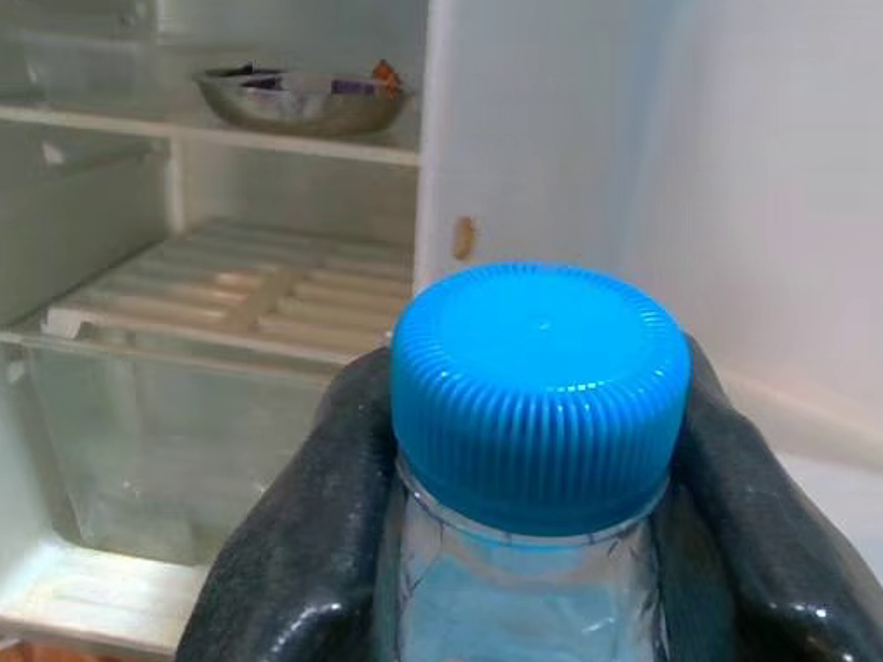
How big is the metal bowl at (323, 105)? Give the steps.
Real size ≈ 12.8 cm
Opposite edges: (204, 96), (399, 111)
Size in pixels = √((399 - 204)² + (111 - 96)²) = 196 px
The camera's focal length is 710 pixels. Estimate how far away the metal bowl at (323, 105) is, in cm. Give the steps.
Distance = focal length × real size / size in pixels = 710 × 12.8 / 196 = 46.4 cm
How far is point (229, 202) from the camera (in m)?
0.78
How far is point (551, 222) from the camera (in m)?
0.24
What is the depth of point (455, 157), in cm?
21.0
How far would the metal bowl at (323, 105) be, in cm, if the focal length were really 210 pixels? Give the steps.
Distance = focal length × real size / size in pixels = 210 × 12.8 / 196 = 13.7 cm
